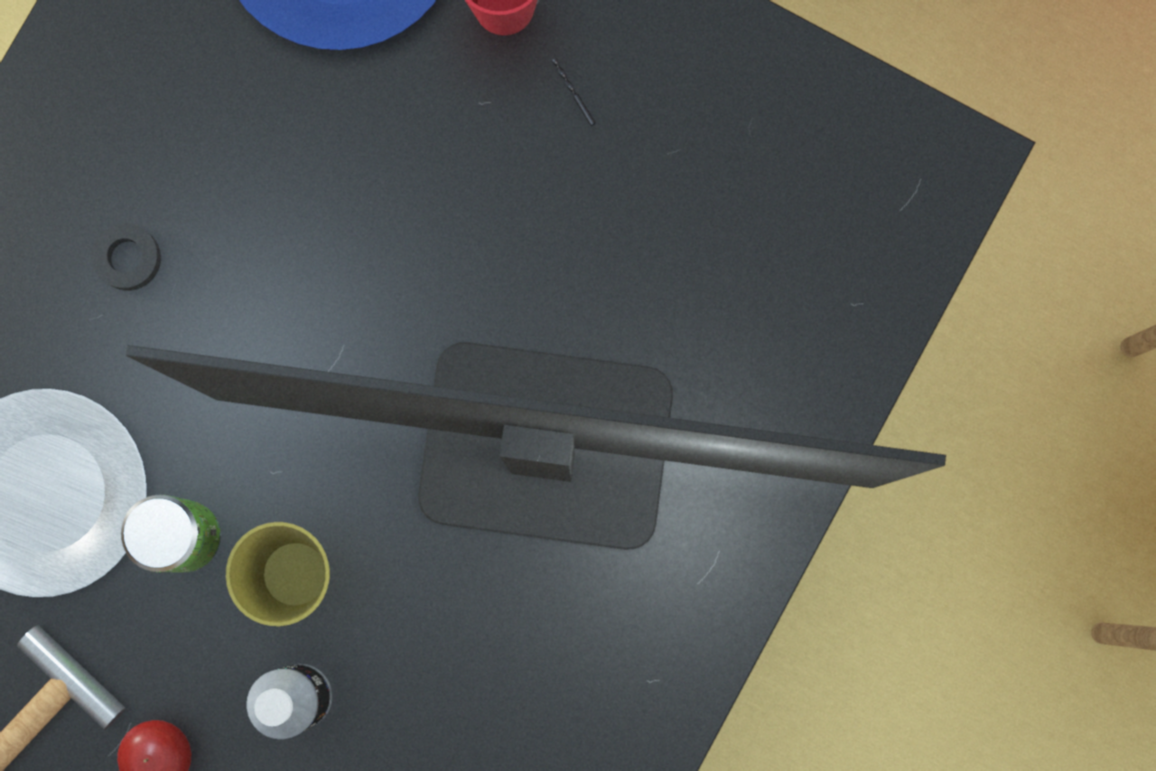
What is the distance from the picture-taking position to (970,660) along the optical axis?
2.654 m

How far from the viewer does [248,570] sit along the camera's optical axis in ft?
5.935

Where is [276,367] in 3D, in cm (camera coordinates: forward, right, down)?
(143.7, -21.3, -1.2)

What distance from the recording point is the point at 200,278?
74.36 inches

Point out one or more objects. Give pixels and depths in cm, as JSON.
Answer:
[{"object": "hammer", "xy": [55, 694], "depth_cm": 182.7}, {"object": "can", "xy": [170, 534], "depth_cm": 174.4}]

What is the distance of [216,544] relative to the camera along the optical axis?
1.845 metres

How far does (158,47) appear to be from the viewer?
1910 millimetres

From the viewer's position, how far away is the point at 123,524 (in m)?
1.748

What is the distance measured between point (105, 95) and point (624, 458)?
595 mm

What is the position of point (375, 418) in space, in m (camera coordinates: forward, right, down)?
(1.750, -0.175, 0.028)

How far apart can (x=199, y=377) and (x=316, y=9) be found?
496 mm

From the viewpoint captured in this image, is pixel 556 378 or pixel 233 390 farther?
pixel 556 378

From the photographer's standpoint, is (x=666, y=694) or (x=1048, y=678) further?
(x=1048, y=678)

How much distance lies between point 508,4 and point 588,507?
479 mm

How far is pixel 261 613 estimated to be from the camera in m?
1.774

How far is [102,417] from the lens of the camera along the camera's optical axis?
1.861 m

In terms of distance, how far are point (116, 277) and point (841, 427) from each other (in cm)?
68.2

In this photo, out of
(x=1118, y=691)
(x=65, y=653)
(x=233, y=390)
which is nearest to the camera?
(x=233, y=390)
